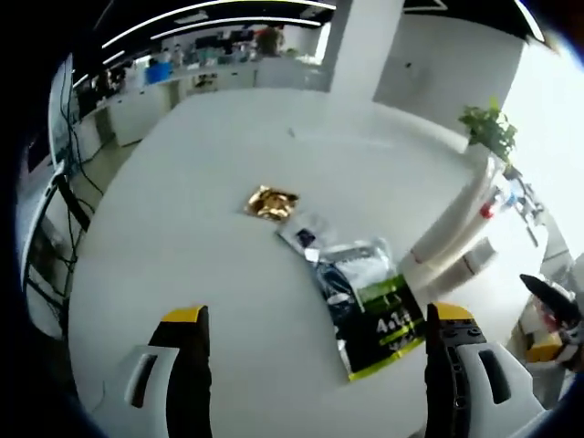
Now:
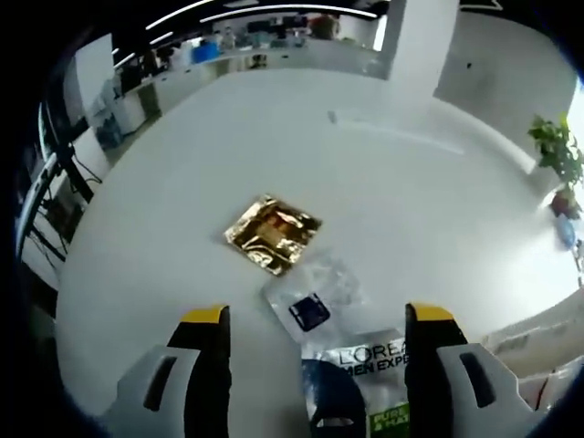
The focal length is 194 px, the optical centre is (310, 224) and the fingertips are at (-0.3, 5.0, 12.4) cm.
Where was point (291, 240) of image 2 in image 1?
[285, 206]
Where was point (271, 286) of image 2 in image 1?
[280, 228]
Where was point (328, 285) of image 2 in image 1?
[311, 224]
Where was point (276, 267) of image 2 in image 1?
[279, 219]
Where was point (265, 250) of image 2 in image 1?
[271, 213]
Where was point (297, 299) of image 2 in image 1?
[297, 232]
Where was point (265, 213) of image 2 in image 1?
[265, 195]
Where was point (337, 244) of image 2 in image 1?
[311, 205]
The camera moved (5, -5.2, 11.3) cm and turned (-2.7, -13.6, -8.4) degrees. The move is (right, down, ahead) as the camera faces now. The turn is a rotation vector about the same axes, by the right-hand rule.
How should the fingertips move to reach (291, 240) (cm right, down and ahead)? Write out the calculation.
In image 1: (285, 206)
Lens distortion: small
Corrected for the turn = (285, 206) rotated by (2.7, 13.6, 8.4) degrees = (335, 197)
Parallax in x = 335 - 291 = 44 px
Pixels from centre = 335 - 310 = 25 px
Depth = (focal length * move right - pixels from centre * move ahead) / parallax = (194 * 5 - 25 * 11.3) / 44 = (970 - 282.5) / 44 = 687.5 / 44 = 15.6 cm
Right of the camera = (x - centre x) * depth / focal length = (291 - 310) * 15.6 / 194 = -1.5 cm
Down from the camera = (y - centre y) * depth / focal length = (240 - 224) * 15.6 / 194 = 1.3 cm
Offset = (right, down, depth) - fingertips = (-1.5, 1.3, 15.6) - (-0.3, 5.0, 12.4) = (-1.2, -3.7, 3.2) cm
Would closing now pinch that exact spot? no
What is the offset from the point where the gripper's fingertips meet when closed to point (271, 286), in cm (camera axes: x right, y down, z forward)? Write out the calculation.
In image 1: (280, 228)
Lens distortion: small
Corrected for the turn = (280, 228) rotated by (2.7, 13.6, 8.4) degrees = (327, 218)
Parallax in y = 218 - 286 = -68 px
Pixels from centre = 218 - 224 = -6 px
Depth = (focal length * move down - pixels from centre * move ahead) / parallax = (194 * (-5.2) - (-6) * 11.3) / (-68) = (-1008.8 - (-67.8)) / (-68) = -941 / (-68) = 13.8 cm
Right of the camera ≈ -3.0 cm
Down from the camera ≈ 4.7 cm
Offset = (right, down, depth) - fingertips = (-3.0, 4.7, 13.8) - (-0.3, 5.0, 12.4) = (-2.7, -0.3, 1.4) cm
Would closing now pinch that exact spot? maybe
